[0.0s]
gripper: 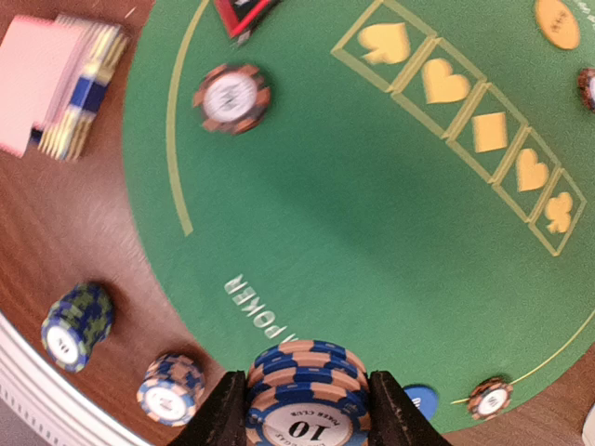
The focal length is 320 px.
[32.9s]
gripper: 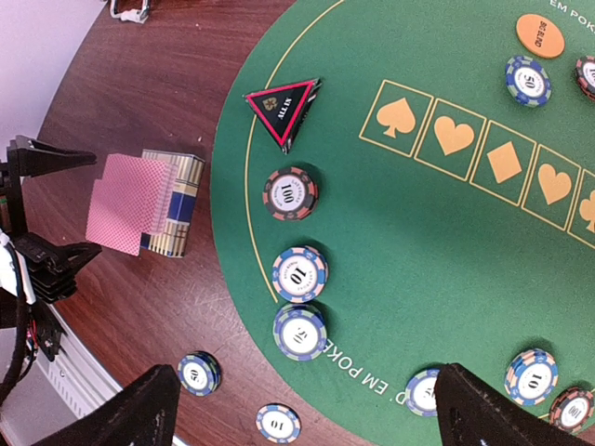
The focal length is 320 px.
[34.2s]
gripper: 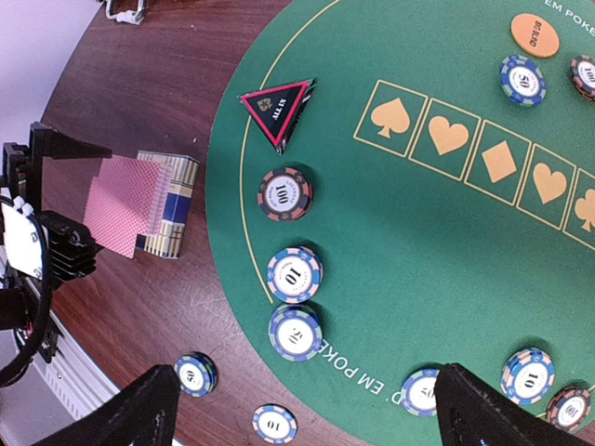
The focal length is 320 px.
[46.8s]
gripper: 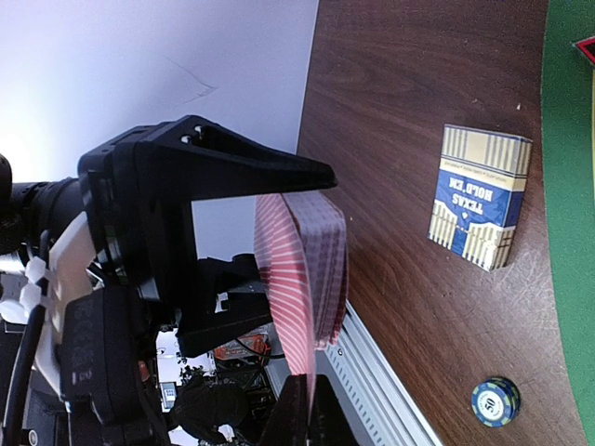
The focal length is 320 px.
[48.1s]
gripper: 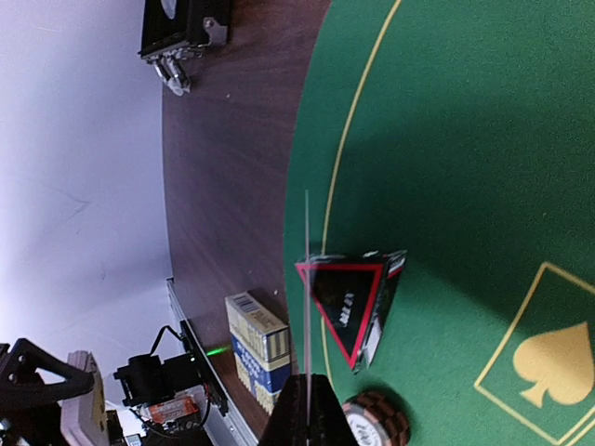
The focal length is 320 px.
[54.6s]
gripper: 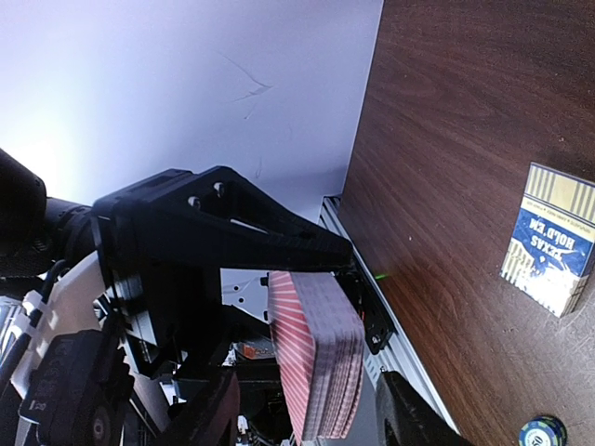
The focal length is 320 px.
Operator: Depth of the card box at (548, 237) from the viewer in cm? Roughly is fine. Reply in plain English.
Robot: It's 17 cm away.
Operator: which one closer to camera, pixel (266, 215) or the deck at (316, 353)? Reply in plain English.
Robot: That's the deck at (316, 353).
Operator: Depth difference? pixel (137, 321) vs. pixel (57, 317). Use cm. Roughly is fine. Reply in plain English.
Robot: Something like 3 cm.
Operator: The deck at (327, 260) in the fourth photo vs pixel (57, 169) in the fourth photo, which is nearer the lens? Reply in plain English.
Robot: It looks like the deck at (327, 260) in the fourth photo is nearer.
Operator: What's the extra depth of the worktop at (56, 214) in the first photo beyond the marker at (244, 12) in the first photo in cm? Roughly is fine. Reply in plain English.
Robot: Looks like 3 cm.
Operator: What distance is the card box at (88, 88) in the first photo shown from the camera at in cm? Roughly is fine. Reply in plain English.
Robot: I'd say 16 cm.
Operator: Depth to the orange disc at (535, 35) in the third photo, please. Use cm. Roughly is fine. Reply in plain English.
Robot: I'd estimate 19 cm.
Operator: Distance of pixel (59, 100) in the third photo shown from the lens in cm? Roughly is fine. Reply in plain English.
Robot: 37 cm or so.
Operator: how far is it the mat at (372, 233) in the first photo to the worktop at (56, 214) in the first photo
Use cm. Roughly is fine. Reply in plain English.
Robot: Roughly 22 cm.
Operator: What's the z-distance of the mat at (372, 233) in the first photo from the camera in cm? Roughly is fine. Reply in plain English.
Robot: It's 19 cm away.
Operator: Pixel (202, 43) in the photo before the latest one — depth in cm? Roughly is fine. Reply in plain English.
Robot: 21 cm, roughly.
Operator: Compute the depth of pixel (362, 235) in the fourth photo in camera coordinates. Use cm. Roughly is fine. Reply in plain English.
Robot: About 37 cm from the camera.
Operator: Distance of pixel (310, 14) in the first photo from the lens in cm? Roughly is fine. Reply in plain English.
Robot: That's 17 cm.
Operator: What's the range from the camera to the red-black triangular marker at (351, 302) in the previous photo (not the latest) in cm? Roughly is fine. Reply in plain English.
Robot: It's roughly 13 cm from the lens.
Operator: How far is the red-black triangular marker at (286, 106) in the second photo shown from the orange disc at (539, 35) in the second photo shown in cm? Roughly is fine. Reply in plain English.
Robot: Roughly 24 cm in a straight line.
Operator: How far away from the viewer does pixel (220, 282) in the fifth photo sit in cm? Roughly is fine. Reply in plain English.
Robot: I'd estimate 32 cm.
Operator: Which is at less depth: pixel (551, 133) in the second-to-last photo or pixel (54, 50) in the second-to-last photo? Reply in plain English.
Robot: Pixel (551, 133) in the second-to-last photo.
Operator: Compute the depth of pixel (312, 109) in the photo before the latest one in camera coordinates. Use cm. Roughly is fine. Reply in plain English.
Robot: Somewhere near 15 cm.
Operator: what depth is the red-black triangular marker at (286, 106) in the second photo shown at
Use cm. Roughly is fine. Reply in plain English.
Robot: It's about 24 cm away.
